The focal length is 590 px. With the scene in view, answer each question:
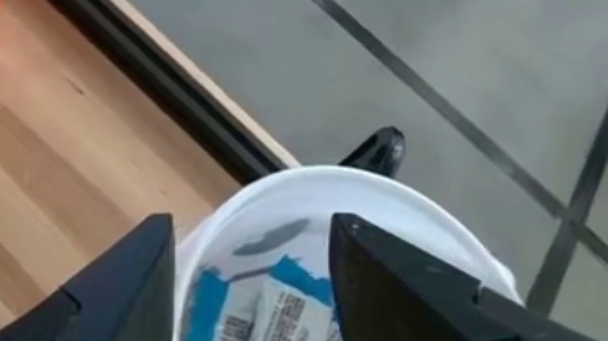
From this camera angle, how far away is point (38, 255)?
272 mm

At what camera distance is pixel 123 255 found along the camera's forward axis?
83 millimetres

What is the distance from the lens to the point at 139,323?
7.1 centimetres

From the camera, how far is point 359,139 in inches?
65.59

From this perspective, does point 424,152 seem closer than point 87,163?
No

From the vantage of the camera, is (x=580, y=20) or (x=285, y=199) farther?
(x=580, y=20)

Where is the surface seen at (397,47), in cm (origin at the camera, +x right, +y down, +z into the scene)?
(29.2, -39.5, 193.1)

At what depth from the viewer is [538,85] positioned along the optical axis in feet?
7.207

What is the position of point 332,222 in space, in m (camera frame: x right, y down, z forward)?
(0.005, 0.009, 0.110)

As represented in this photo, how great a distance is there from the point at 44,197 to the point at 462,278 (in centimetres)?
25.4

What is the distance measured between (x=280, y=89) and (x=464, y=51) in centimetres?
79.7

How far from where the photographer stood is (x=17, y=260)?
0.871 ft

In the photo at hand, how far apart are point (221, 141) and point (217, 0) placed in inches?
55.45

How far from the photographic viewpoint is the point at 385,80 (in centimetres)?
183.2

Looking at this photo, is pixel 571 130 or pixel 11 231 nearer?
pixel 11 231

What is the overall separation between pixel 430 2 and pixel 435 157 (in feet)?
2.197

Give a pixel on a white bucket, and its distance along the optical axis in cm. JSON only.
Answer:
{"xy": [466, 237], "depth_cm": 24.9}

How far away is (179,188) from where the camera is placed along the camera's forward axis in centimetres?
32.7
